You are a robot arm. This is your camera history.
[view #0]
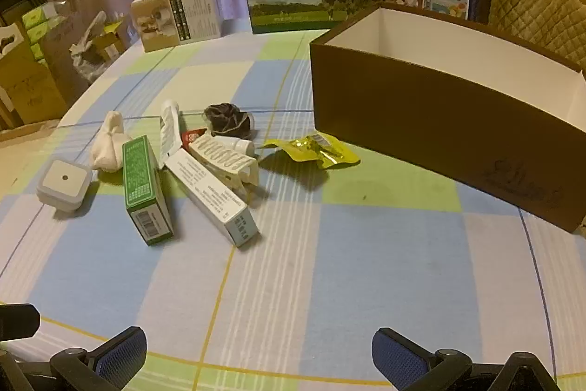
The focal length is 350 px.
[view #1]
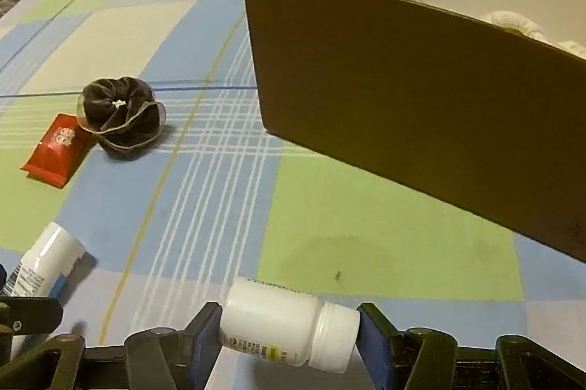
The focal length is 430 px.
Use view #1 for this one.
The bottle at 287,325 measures 2.3 cm across.
